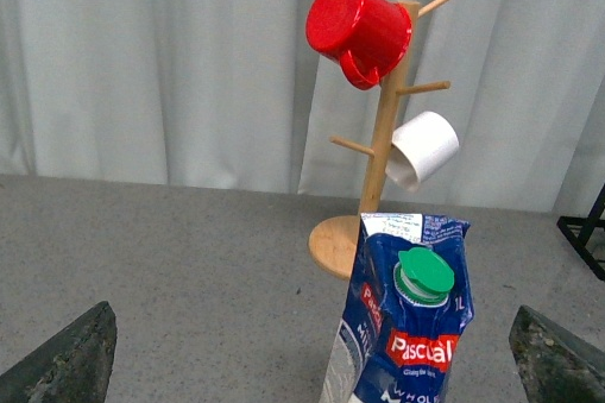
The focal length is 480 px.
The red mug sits 353 mm from the gripper's fingertips.
